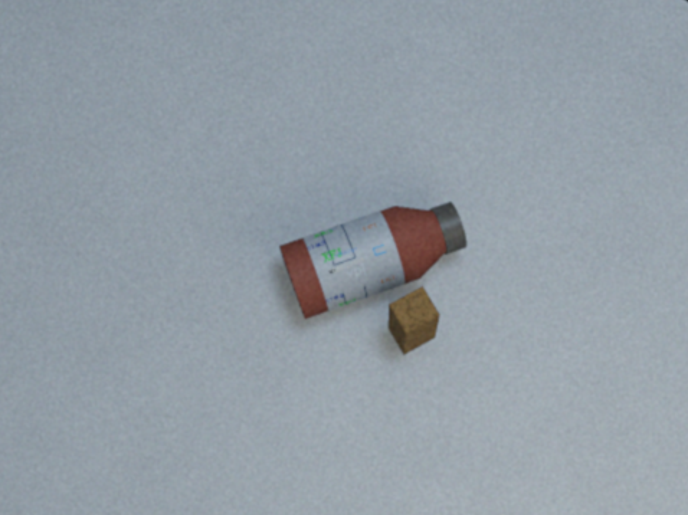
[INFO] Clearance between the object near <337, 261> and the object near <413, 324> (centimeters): 1.4
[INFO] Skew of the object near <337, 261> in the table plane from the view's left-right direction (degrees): 20
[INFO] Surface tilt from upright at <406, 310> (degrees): 90
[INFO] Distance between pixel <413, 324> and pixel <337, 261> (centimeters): 6.1
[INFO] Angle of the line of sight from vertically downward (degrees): 18
